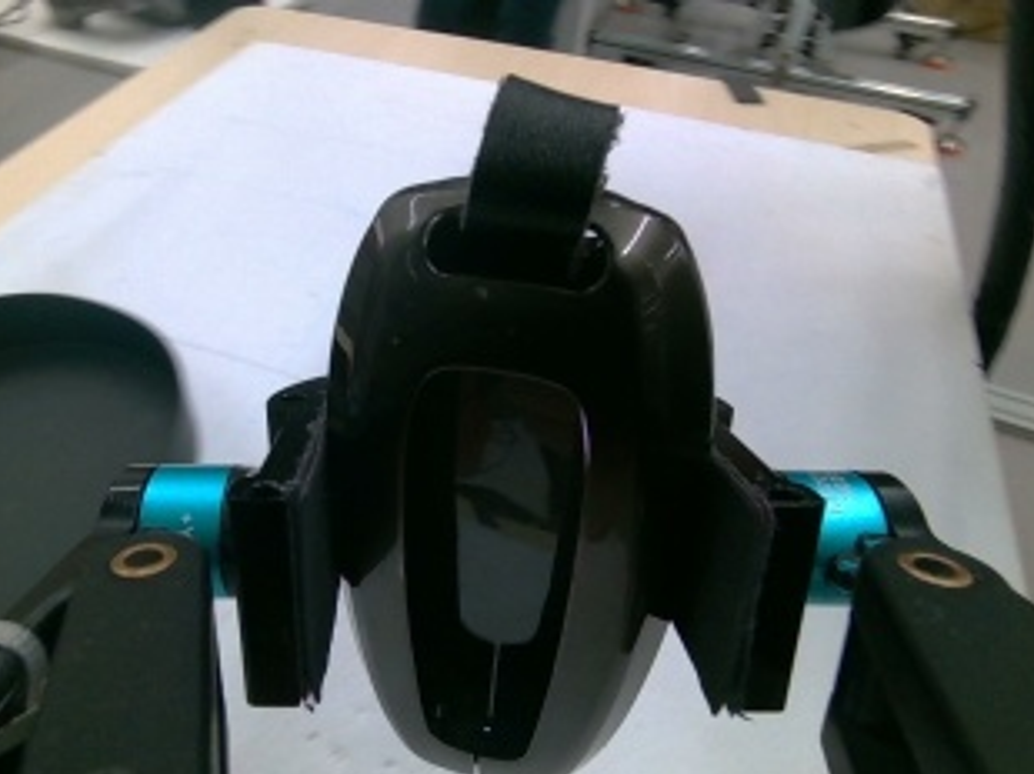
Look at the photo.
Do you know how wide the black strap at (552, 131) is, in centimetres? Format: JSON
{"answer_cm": 1.2}

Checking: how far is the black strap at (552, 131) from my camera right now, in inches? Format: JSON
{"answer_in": 2.8}

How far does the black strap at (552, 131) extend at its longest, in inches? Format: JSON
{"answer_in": 0.7}

